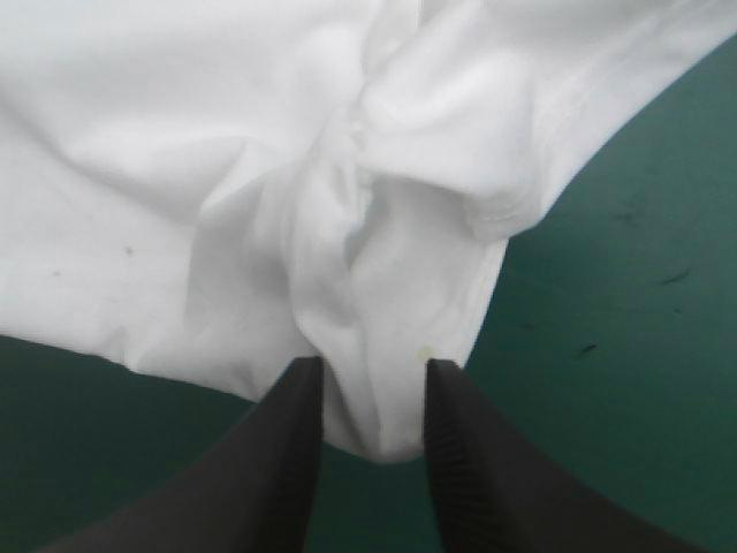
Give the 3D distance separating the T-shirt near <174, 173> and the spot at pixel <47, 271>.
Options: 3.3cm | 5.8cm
5.8cm
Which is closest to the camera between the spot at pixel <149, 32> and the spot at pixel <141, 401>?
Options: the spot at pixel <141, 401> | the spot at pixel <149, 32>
the spot at pixel <149, 32>
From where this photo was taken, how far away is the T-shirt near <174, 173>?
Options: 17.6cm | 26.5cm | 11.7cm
17.6cm
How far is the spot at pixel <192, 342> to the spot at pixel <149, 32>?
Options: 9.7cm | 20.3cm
9.7cm
